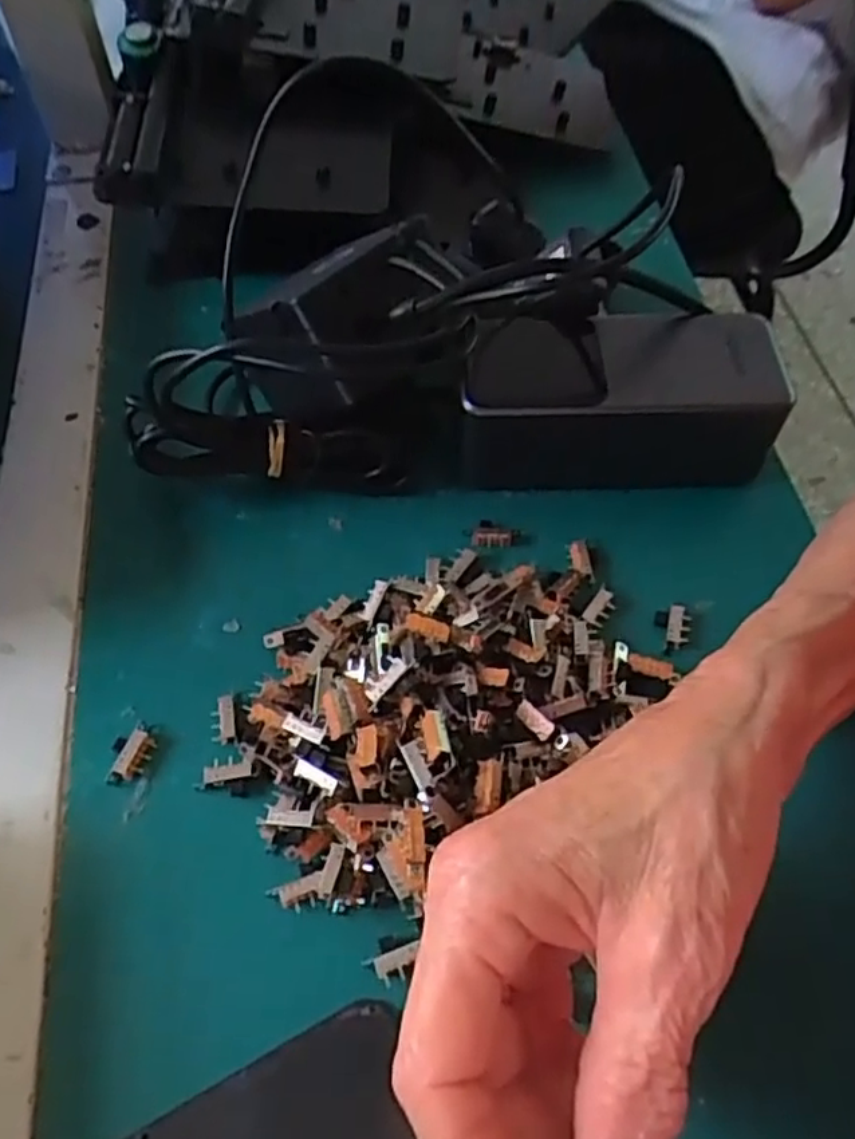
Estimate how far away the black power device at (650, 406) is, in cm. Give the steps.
Edges: (463, 404), (793, 397)
Real size ~ 13.6 cm
Size in the image = sqrt((793 - 463)**2 + (404 - 397)**2) = 330 px
Focal length ~ 830 px
Distance from the camera = focal length * real size / size in the image = 830 * 13.6 / 330 = 34.2 cm
